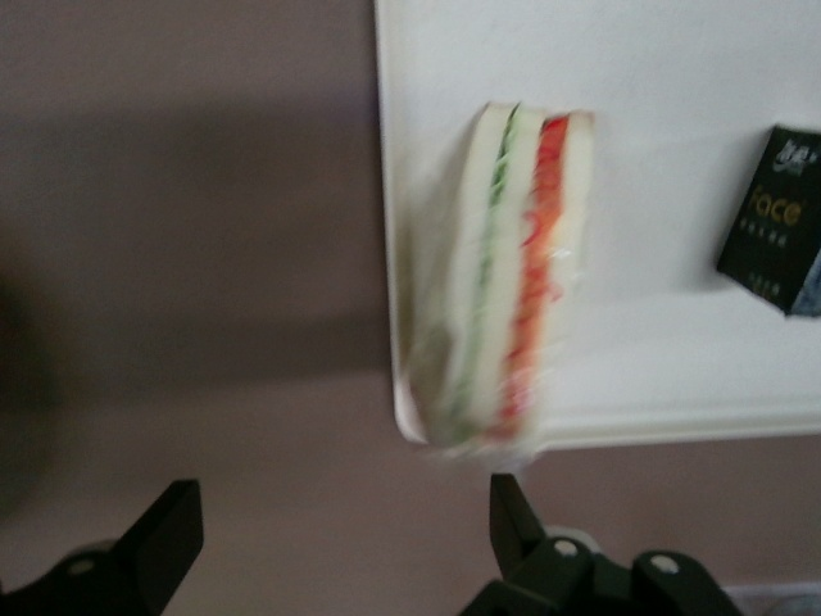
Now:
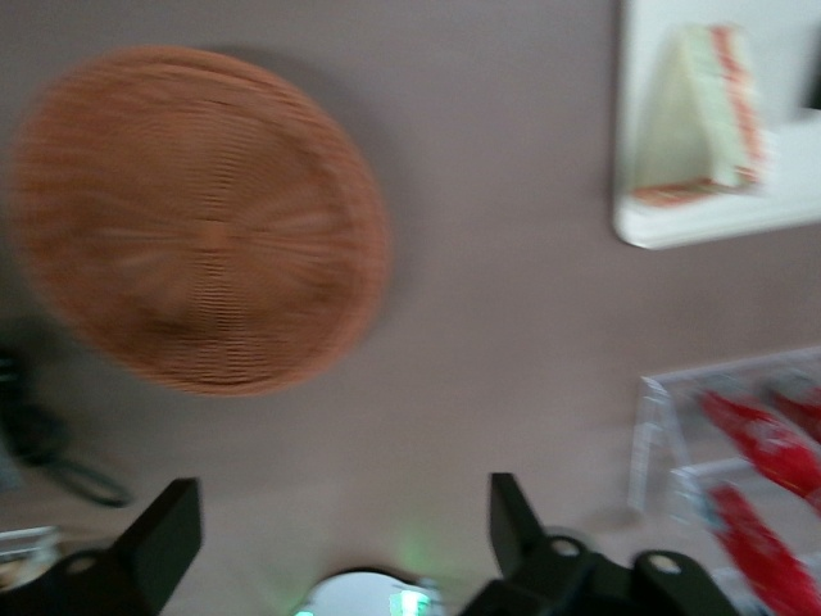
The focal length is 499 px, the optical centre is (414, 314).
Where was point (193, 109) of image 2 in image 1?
out of view
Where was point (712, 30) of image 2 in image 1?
[546, 122]
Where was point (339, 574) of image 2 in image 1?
out of view
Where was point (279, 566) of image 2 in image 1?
out of view
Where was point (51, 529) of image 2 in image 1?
out of view
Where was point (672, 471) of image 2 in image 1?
out of view
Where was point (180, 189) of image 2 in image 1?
out of view
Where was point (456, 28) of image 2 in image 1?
[40, 54]
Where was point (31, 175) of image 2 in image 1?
out of view
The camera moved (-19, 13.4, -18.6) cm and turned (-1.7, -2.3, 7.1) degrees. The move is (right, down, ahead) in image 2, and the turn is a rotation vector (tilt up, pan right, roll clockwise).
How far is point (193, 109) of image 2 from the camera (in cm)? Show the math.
Same point in image 1: out of view, so can't triangulate
Depth by eye ~ 39.3 cm
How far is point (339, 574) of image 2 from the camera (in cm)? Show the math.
Same point in image 1: out of view, so can't triangulate
Depth by eye ~ 69.0 cm
